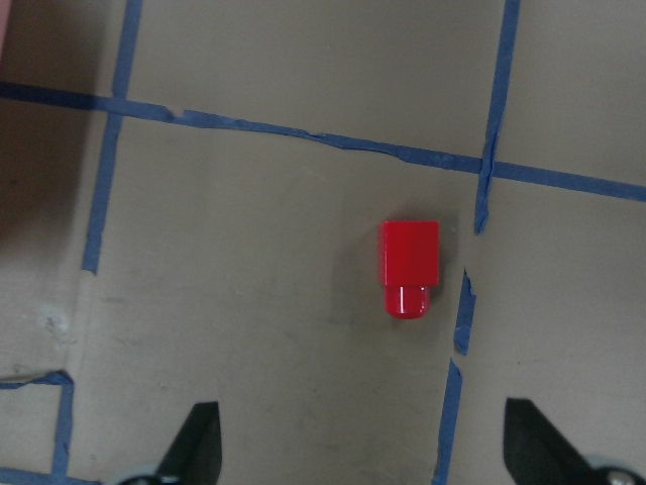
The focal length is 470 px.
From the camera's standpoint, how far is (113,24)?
29.2 cm

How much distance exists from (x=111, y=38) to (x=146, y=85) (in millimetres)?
36

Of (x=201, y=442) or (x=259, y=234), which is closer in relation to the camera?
(x=201, y=442)

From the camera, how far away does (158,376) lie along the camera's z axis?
0.966 feet

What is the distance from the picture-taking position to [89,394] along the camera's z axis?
0.963ft

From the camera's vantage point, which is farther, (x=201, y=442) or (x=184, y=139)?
(x=184, y=139)

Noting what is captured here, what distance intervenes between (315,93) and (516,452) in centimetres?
23.0

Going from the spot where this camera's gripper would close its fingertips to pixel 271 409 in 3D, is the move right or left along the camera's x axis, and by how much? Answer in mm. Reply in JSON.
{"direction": "left", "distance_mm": 46}

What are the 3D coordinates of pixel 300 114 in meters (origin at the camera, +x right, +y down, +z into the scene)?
(-0.016, -0.080, 0.295)

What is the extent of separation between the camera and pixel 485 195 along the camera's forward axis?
0.980 ft

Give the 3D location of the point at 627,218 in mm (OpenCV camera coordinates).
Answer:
(194, -15, 301)

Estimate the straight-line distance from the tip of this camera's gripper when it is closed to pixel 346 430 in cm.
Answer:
15.1

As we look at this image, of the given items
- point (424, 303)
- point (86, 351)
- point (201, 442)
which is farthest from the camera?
point (86, 351)

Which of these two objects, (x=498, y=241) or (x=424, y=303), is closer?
(x=424, y=303)

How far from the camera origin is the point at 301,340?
0.973 ft

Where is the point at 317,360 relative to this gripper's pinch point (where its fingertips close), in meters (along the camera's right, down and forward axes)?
(-0.017, 0.017, 0.137)

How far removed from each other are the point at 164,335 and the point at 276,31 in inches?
8.00

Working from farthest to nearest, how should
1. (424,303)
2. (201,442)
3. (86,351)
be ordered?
(86,351) > (424,303) > (201,442)

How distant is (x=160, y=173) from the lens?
0.294m

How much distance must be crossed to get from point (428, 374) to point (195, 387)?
148 millimetres

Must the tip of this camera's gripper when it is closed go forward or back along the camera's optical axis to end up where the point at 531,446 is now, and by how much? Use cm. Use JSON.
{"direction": "back", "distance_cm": 3.4}

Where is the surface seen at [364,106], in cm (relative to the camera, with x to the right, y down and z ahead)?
(2.5, -8.6, 29.6)

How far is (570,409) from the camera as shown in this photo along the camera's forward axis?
0.301 m

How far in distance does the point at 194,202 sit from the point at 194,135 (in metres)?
0.042

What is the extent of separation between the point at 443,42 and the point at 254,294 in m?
0.199

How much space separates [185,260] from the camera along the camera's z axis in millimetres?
295

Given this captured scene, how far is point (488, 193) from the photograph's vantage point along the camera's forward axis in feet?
0.980
